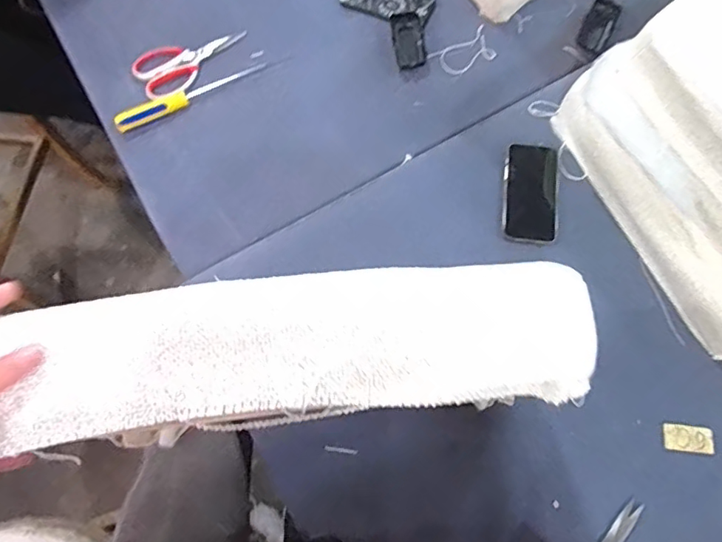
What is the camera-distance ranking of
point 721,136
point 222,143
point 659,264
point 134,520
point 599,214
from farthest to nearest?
point 222,143
point 599,214
point 659,264
point 134,520
point 721,136

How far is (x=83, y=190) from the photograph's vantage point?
1.790m

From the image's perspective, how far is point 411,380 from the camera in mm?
299

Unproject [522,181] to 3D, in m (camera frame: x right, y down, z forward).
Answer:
(0.248, -0.137, 0.782)

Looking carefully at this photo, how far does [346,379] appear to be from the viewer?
299mm

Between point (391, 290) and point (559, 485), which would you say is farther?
point (559, 485)

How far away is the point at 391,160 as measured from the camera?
2.711 ft

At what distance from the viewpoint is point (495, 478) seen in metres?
0.660

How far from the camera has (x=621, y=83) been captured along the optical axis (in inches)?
25.89

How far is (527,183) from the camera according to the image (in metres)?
0.780

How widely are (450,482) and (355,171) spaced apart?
0.468m

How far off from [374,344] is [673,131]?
1.735 ft

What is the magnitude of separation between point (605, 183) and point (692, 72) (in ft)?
0.663

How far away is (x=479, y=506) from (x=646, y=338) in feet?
1.062

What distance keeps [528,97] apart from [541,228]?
24.6 centimetres

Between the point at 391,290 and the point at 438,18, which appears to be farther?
the point at 438,18

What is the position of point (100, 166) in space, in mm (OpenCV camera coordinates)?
(-838, -344, 1769)

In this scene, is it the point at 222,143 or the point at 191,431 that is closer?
the point at 191,431

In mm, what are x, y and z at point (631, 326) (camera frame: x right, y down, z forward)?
(382, 78, 714)

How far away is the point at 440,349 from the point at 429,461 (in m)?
0.428

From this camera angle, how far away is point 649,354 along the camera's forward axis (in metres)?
0.704

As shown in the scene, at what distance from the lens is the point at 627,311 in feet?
2.366

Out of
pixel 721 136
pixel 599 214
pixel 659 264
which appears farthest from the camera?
pixel 599 214
